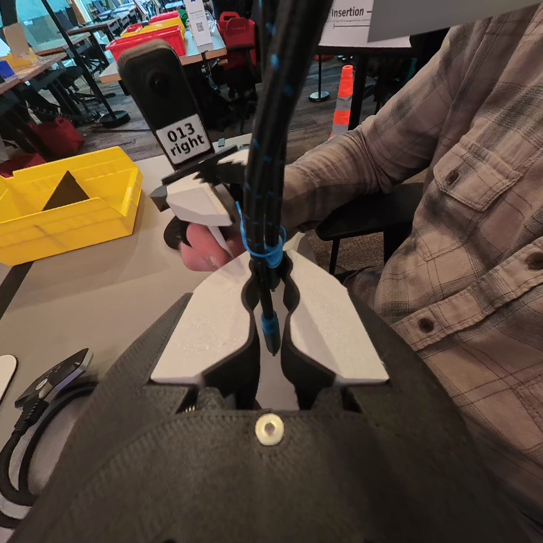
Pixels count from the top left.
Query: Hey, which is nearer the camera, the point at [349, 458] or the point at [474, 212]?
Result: The point at [349, 458]
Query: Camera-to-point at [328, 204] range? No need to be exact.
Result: 0.36 meters
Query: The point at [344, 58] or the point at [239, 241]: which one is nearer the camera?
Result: The point at [239, 241]
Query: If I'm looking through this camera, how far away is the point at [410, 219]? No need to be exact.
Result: 0.37 meters
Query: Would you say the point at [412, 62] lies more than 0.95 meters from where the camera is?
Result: Yes
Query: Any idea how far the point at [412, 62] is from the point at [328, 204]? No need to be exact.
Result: 2.92 meters
